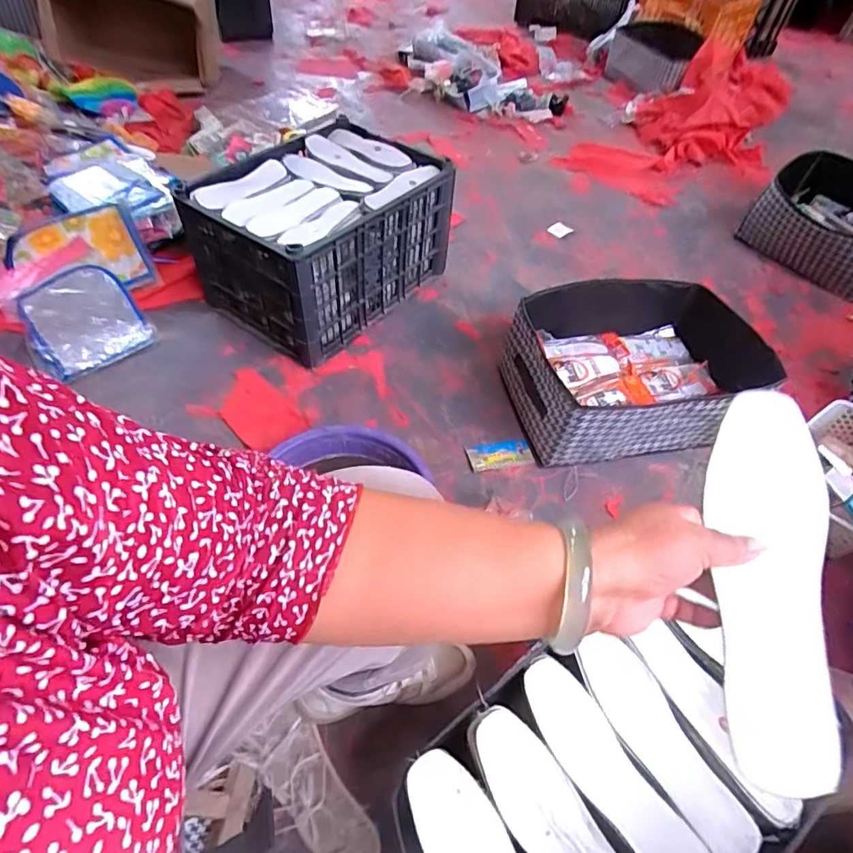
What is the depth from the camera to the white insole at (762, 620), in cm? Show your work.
Opposite edges: (762, 389), (780, 797)
Real span across the view ≈ 25.1 cm
Span in pixels = sqrt((780 - 762)^2 + (797 - 389)^2) = 408 px
Focal length ≈ 520 px
Depth = focal length * real span / span in pixels = 520 * 25.1 / 408 = 32.0 cm
